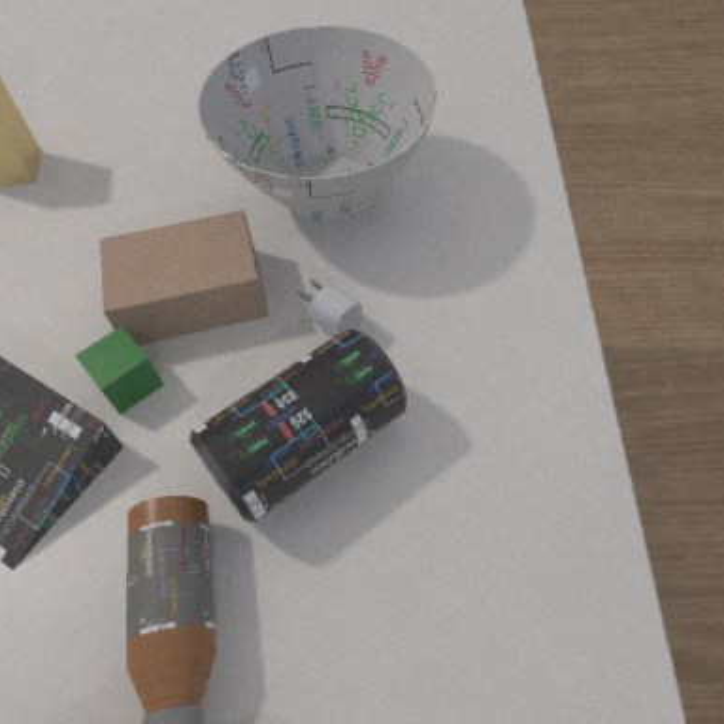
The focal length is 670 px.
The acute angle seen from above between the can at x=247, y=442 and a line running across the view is 38°.
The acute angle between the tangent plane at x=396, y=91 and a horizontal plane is 63°.
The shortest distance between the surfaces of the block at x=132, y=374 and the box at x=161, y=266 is 0.3 inches.
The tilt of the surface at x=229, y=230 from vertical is 90°.
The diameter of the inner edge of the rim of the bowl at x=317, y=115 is 6.8 inches.
